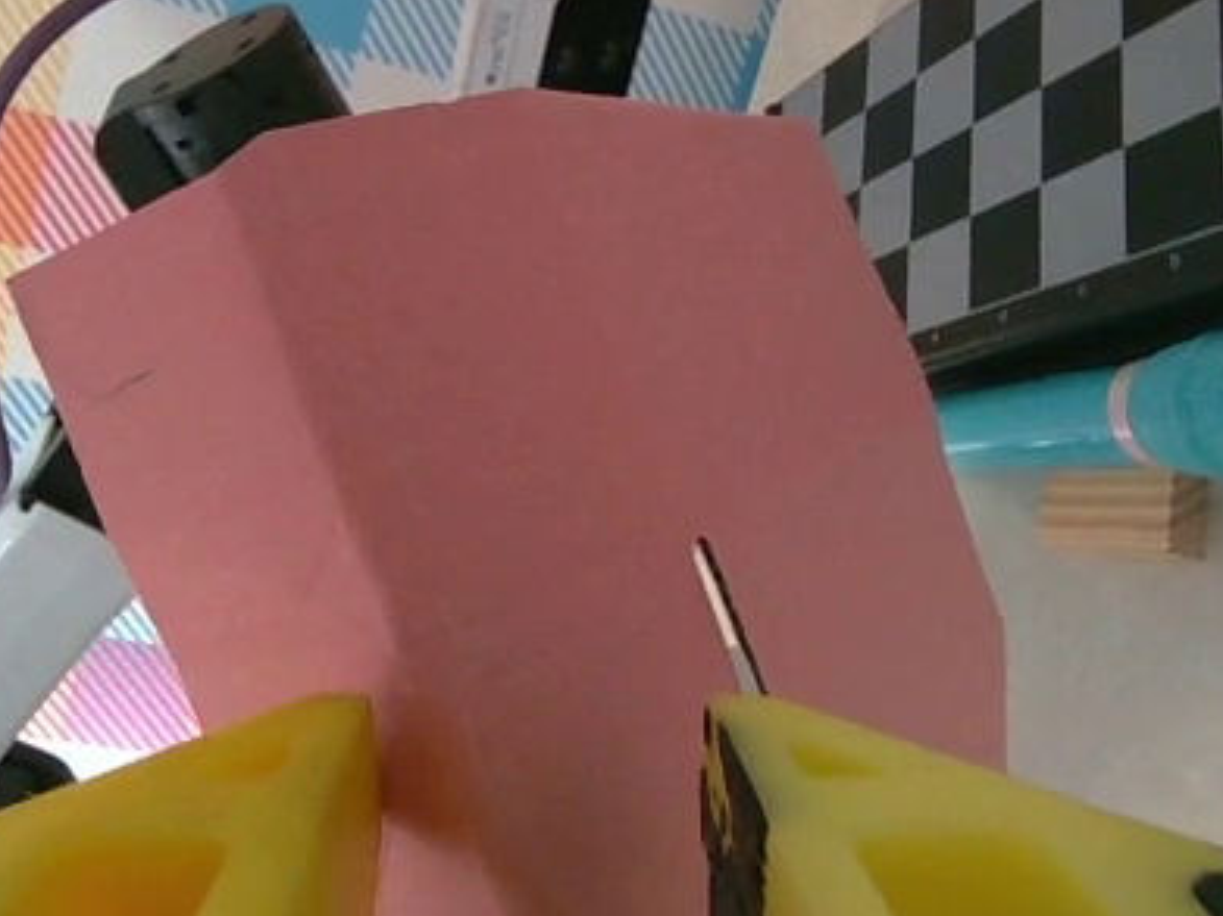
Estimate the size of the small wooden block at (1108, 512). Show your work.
True size ≈ 6.0 cm
Endpoints: (1040, 512), (1208, 512)
Size in the image = 1208 - 1040 = 168 px
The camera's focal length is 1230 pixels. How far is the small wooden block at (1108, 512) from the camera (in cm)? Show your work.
Distance = focal length * true size / size in the image = 1230 * 6.0 / 168 = 43.9 cm
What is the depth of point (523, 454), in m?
0.124
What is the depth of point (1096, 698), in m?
0.424
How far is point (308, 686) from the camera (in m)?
0.107
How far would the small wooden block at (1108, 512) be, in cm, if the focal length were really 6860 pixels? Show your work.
Distance = focal length * true size / size in the image = 6860 * 6.0 / 168 = 245.0 cm
